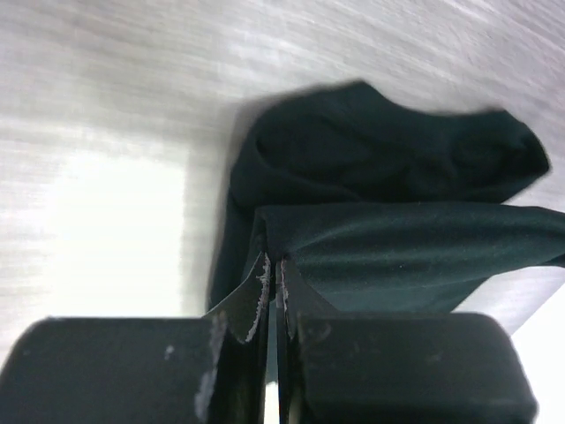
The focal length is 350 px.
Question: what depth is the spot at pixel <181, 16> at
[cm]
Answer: 14.5 cm

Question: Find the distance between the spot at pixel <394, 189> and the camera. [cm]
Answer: 23.3 cm

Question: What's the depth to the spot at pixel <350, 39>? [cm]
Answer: 18.0 cm

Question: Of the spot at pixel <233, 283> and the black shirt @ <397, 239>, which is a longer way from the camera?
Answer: the spot at pixel <233, 283>

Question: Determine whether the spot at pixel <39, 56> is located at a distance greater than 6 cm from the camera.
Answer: yes

